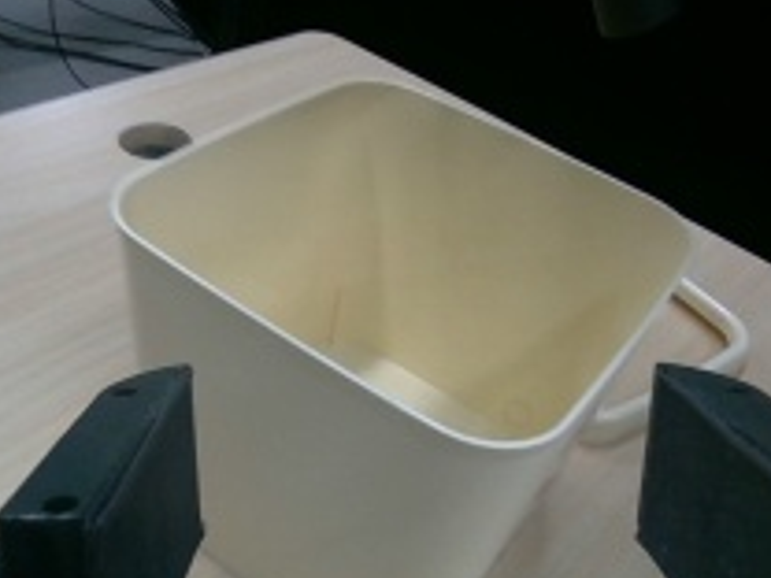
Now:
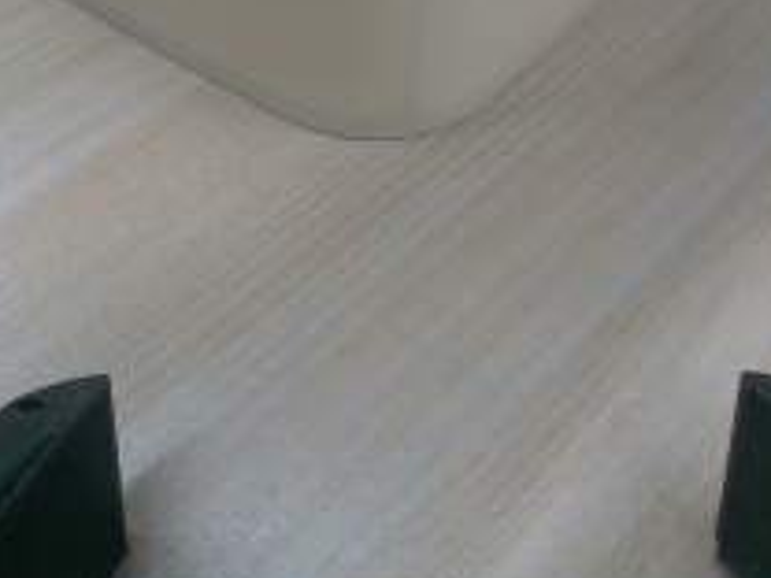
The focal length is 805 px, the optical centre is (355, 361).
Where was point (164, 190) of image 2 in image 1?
out of view
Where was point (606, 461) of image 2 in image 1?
out of view
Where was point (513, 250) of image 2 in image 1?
out of view
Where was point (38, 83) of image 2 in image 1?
out of view
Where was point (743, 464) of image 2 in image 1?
on the gripper
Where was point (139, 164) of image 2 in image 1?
out of view
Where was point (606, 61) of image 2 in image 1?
out of view
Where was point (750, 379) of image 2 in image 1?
on the gripper
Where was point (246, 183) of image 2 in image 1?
out of view
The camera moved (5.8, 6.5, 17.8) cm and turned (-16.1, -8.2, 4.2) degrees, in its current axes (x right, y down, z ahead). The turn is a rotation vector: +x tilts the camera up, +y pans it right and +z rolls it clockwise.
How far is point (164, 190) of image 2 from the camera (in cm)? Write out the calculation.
In image 1: out of view, so can't triangulate
Estimated depth ~ 13.1 cm
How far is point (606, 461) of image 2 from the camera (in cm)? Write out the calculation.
In image 1: out of view, so can't triangulate
Estimated depth ~ 10.7 cm
